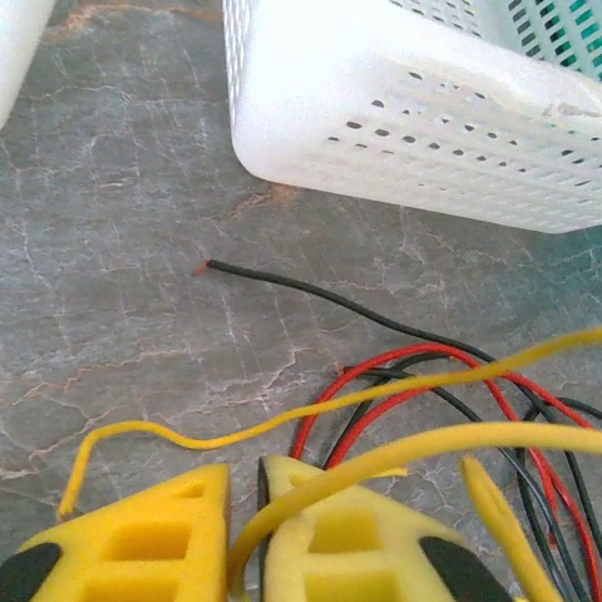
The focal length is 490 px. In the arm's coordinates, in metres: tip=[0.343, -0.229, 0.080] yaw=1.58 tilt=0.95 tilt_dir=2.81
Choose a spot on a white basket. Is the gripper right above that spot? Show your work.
White basket: pixel (408, 103)
Going straight down, the gripper lands at: (251, 484)
Offset right in the image ≈ 0.041 m
Offset up in the image ≈ 0.098 m
Image right, in the arm's axes = (cos(yaw), sin(yaw)) = (cos(1.58), sin(1.58)) = (-0.009, 1.000)
Image up, in the arm's axes = (-sin(yaw), cos(yaw)) = (-1.000, -0.009)
Move = offset right · image right + offset up · image up = 0.041 · (-0.009, 1.000) + 0.098 · (-1.000, -0.009) = (-0.098, 0.040) m
New position = tip + move = (0.343, -0.229) + (-0.098, 0.040) = (0.245, -0.189) m
Distance to move = √((-0.098)² + 0.040²) = 0.106 m
Lined up (within 0.02 m)? 0.106 ≥ 0.02, so no
